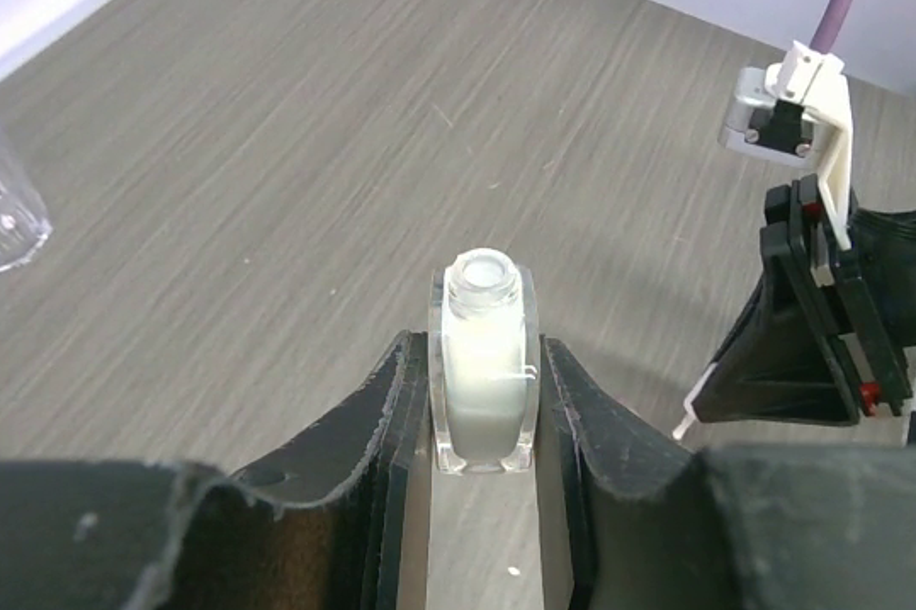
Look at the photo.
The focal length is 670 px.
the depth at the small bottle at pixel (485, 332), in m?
Roughly 0.118 m.
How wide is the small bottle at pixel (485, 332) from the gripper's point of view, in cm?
roughly 1.9 cm
